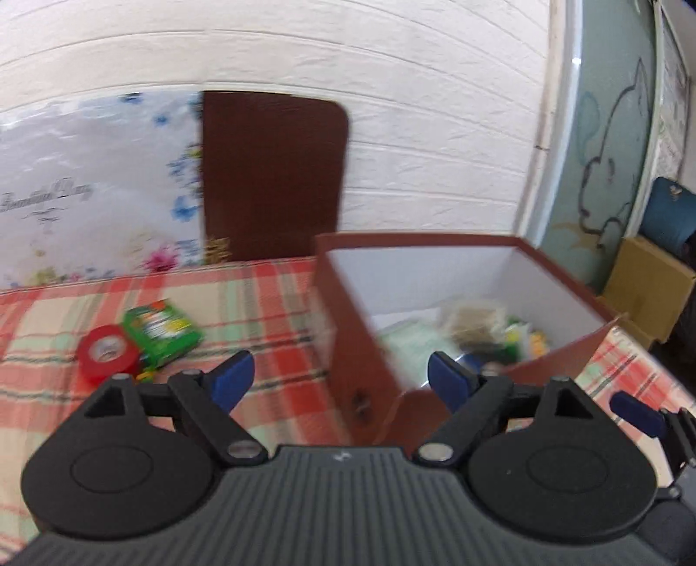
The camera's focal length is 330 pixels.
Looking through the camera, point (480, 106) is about 19.0 in away.
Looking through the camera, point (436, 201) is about 21.6 in away.
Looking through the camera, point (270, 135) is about 14.7 in away.
